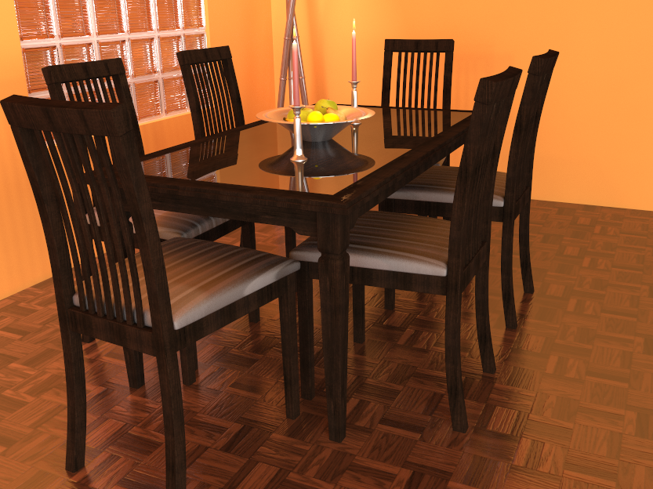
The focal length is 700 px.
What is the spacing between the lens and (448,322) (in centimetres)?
155

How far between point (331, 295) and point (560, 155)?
2207 mm

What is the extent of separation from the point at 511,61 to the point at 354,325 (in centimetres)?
184

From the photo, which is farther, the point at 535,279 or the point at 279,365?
the point at 535,279

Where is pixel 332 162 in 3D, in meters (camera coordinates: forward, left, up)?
(1.69, -0.02, 0.20)

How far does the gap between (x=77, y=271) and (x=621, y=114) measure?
8.57 ft

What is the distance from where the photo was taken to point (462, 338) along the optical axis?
2043 mm

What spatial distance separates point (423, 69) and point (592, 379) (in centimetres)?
146

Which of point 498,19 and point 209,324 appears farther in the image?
point 498,19

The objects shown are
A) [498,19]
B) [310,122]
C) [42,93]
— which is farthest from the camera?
[498,19]

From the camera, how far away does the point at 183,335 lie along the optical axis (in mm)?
1326

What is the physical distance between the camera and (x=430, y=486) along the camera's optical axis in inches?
56.5

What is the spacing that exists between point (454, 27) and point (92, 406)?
245 centimetres

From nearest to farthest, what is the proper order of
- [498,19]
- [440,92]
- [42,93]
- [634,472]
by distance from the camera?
[634,472], [42,93], [498,19], [440,92]

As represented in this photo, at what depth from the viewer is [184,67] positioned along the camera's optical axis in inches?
92.2

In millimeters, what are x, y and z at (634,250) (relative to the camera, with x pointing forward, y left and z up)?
(2705, -1208, -23)

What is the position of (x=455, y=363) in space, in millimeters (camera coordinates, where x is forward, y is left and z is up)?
(1565, -289, -267)

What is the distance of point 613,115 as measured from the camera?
3.13m

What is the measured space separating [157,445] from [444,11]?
2.53 metres

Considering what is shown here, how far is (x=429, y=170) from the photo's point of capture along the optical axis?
7.44 ft

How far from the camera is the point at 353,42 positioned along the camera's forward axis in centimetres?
213

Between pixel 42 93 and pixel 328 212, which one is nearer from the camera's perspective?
pixel 328 212

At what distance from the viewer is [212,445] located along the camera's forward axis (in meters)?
1.59
